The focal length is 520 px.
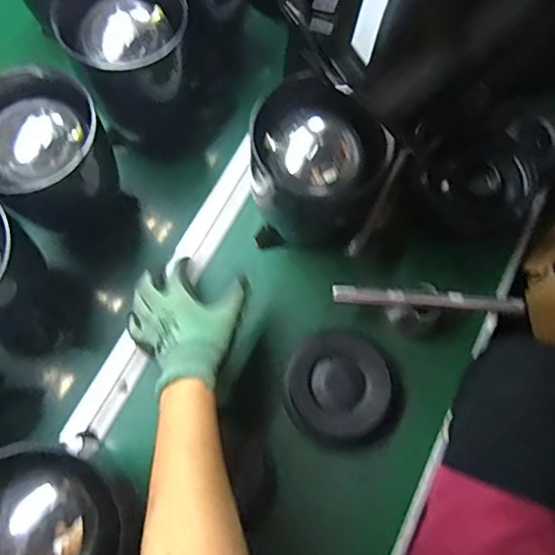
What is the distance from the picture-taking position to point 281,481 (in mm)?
561

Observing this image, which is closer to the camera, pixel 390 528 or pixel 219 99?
pixel 390 528

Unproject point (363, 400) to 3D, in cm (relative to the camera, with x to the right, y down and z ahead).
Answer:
(9.3, 13.3, 56.3)

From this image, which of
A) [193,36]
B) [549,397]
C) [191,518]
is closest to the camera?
[191,518]

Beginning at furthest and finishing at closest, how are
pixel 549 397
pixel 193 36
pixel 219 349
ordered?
1. pixel 193 36
2. pixel 549 397
3. pixel 219 349

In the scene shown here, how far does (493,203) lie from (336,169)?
7.85 inches

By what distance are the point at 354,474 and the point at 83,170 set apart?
43.7 centimetres

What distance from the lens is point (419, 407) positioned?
59.7 centimetres

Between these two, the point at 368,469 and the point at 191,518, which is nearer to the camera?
the point at 191,518

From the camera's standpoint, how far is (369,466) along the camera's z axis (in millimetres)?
584

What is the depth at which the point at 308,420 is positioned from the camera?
55.6 cm

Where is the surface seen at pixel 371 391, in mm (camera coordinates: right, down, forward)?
(102, 123, 564)

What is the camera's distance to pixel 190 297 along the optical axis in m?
0.513

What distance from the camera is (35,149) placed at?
0.485 meters

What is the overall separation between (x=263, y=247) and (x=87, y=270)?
224 mm

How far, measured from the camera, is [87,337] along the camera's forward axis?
60.6cm

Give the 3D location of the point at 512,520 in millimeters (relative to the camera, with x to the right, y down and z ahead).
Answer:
(219, 227, 493)

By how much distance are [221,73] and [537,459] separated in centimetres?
57.4

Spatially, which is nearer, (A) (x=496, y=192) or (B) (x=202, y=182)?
(A) (x=496, y=192)

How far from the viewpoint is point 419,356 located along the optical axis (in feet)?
2.003

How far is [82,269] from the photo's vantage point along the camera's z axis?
0.631 metres

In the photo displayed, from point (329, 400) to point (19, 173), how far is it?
38.7 cm

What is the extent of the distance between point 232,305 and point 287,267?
13.7 cm
